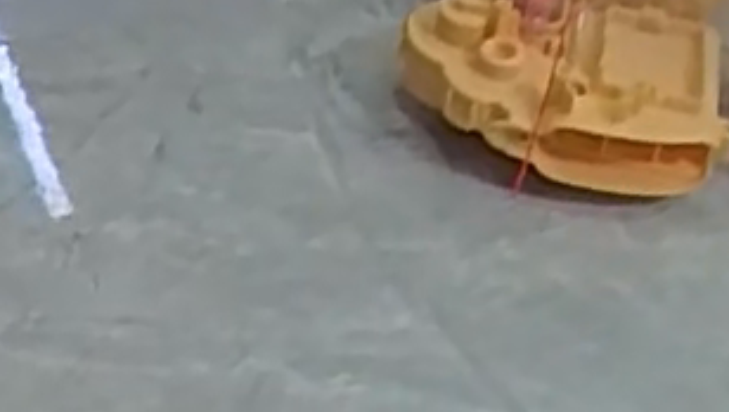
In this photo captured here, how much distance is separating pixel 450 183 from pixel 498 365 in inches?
2.86

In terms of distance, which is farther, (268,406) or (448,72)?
(448,72)

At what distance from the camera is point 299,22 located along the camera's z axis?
0.491m

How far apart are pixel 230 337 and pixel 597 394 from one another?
0.336 ft

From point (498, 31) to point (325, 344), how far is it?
111mm

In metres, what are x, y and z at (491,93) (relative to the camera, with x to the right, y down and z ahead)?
(0.038, -0.034, 0.435)

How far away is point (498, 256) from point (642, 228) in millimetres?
47

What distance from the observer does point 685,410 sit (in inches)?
15.33

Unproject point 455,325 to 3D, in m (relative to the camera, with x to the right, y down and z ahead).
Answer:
(0.026, 0.034, 0.408)

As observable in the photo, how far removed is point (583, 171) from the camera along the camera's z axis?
0.435 metres

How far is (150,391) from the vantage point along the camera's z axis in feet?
1.258

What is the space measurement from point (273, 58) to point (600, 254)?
0.128 m

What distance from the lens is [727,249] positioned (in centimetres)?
42.8

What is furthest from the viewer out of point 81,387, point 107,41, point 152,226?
point 107,41

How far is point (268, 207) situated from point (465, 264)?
0.207 ft

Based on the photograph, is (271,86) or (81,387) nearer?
(81,387)

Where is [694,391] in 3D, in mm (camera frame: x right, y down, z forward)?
(92, 52, 394)

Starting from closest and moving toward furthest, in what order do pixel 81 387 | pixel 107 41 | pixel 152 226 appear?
pixel 81 387
pixel 152 226
pixel 107 41

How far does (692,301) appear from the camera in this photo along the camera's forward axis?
415 mm

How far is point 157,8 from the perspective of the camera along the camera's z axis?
499 millimetres

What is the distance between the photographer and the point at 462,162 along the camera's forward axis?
1.479 feet

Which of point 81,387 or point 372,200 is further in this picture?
point 372,200

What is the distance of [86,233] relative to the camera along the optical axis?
0.423 metres
